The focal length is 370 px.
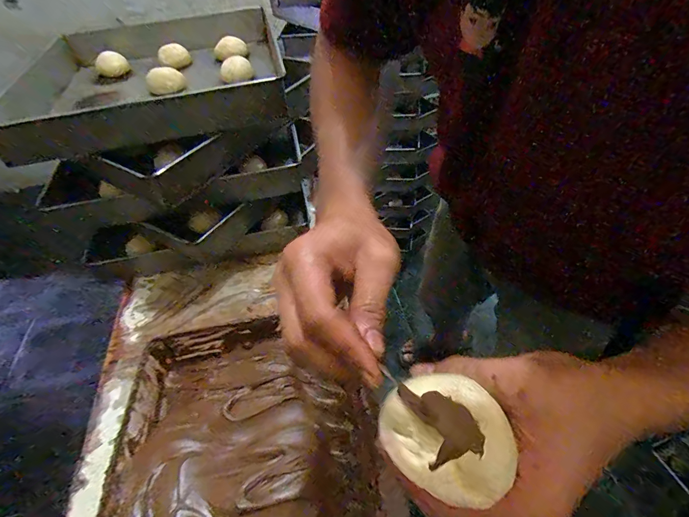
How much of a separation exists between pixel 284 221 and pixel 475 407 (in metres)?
0.571

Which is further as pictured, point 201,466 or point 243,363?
point 243,363

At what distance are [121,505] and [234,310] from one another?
30.7cm

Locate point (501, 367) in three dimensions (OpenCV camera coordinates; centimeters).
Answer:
(8.9, 6.1, 20.9)

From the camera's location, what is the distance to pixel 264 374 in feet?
1.698

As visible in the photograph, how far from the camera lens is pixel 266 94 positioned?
608mm

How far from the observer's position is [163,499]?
40.5 cm

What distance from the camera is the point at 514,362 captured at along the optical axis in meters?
0.208

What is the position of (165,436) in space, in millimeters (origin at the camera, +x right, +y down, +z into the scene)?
(-219, 218, 453)

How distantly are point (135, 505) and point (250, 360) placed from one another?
202mm

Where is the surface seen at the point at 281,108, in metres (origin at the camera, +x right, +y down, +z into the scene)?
(-0.108, -0.259, 0.637)

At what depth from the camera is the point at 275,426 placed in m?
0.463

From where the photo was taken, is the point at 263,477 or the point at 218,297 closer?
the point at 263,477

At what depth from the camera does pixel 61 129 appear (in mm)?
495

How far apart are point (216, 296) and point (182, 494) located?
32.2cm

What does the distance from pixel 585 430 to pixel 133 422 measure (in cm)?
47.1

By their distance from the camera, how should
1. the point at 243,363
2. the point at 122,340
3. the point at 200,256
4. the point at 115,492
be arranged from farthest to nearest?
the point at 200,256
the point at 122,340
the point at 243,363
the point at 115,492

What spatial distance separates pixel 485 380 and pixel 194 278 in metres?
0.597

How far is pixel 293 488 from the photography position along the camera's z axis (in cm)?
41.3

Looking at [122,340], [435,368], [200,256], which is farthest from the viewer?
[200,256]

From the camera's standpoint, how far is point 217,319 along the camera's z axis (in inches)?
24.91

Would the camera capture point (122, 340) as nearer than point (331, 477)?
No

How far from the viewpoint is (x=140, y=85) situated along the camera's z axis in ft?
2.616
